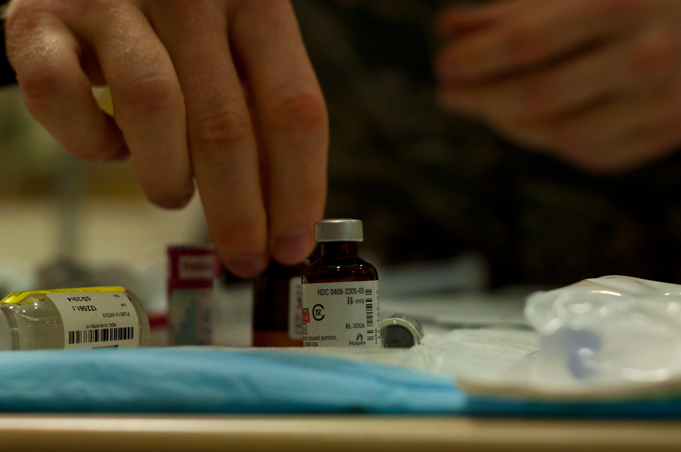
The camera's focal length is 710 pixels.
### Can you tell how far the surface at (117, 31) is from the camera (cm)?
Maybe 21.3 centimetres.

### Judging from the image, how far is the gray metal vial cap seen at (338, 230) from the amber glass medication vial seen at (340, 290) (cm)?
Around 2.0 centimetres.

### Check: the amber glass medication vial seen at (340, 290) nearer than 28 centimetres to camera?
yes

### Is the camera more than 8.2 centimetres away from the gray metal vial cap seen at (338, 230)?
yes

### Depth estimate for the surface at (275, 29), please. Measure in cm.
I'd say 22.7 centimetres.

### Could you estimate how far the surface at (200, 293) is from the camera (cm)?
The camera is 27.2 centimetres from the surface at (200, 293).

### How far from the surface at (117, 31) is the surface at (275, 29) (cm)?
Approximately 4.8 centimetres.

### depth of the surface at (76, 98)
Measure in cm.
That's 21.6 centimetres.

